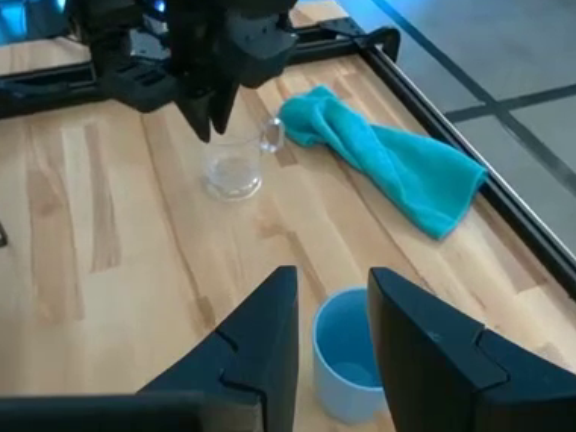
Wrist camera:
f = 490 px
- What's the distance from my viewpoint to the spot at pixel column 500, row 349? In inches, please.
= 2.8
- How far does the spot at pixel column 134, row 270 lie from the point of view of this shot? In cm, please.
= 49.3
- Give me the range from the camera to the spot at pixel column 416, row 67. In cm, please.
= 225.2
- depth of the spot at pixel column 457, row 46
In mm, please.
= 2381
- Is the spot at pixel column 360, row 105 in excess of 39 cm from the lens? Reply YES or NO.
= YES
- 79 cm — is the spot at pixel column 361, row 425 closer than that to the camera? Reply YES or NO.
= YES
